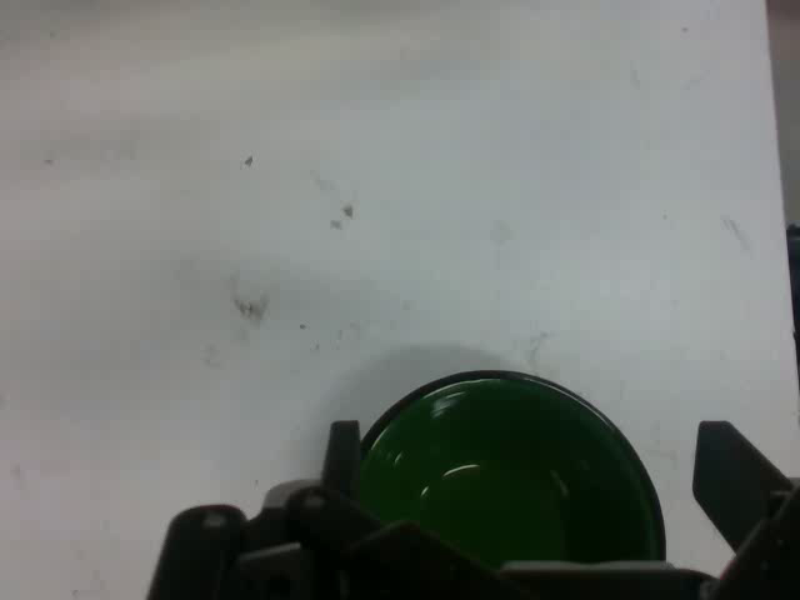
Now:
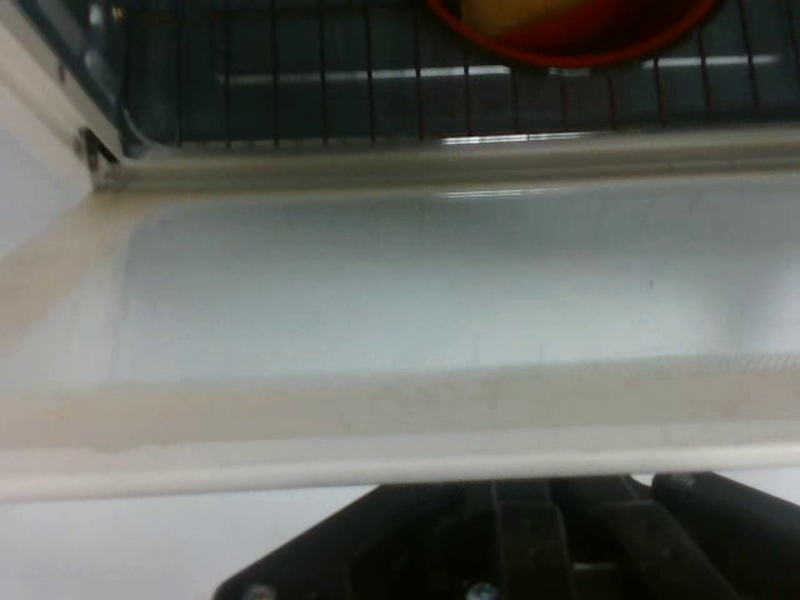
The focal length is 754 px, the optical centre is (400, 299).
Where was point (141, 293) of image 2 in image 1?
[76, 58]
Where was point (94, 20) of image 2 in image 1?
out of view
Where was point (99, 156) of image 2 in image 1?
out of view
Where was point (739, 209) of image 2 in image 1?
out of view
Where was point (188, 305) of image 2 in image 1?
[117, 60]
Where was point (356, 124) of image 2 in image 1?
out of view
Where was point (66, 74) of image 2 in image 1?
out of view
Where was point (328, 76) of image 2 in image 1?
out of view
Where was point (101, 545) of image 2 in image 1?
[87, 242]
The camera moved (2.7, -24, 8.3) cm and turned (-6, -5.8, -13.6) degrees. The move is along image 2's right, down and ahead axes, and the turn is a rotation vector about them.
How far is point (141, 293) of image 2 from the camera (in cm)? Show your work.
In image 1: (76, 58)
Lens distortion: small
With the camera's turn undone = (76, 58) rotated by (6, 5.8, 13.6) degrees = (225, -84)
Shift in y = -84 - 293 = -377 px
Pixels from centre = -84 - 299 = -383 px
Depth = (focal length * move down - pixels from centre * move ahead) / shift = (754 * (-24) - (-383) * 8.3) / (-377) = (-18096 - (-3178.9)) / (-377) = -14917.1 / (-377) = 39.6 cm
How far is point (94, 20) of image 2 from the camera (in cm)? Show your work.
In image 1: out of view, so can't triangulate
Estimated depth ~ 33.0 cm
